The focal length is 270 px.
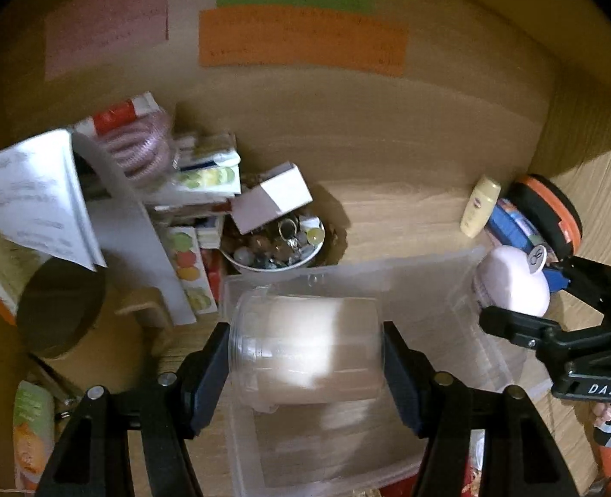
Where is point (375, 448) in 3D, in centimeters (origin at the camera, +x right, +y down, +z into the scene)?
(5.6, 15.9, 16.2)

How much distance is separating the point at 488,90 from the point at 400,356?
367mm

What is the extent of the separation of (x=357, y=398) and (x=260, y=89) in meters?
0.26

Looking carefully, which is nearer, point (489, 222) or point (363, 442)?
point (363, 442)

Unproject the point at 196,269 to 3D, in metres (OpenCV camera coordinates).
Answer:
(-0.089, 0.017, 0.204)

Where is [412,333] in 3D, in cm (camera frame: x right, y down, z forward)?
(10.9, 8.5, 24.4)

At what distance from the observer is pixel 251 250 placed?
0.772ft

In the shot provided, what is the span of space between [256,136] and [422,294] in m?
0.24

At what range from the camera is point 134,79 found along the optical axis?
0.570 feet

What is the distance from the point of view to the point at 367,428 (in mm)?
175

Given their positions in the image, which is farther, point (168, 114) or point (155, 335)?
point (155, 335)

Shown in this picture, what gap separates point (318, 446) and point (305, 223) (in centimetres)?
20.7

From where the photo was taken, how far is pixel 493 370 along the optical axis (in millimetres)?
205

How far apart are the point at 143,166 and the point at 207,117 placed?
0.332 feet

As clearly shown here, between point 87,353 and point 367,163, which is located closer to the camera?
point 87,353

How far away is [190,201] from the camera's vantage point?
6.45 inches

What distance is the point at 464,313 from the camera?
252mm

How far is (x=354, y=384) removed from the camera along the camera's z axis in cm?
10.0

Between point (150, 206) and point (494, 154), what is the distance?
44.9 cm

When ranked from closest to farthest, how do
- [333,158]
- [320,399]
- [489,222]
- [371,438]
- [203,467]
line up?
[320,399]
[203,467]
[371,438]
[333,158]
[489,222]

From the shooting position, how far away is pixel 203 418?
6.7 cm

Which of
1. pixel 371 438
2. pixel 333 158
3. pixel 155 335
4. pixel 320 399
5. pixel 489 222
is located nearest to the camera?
pixel 320 399

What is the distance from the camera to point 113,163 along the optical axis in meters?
0.10
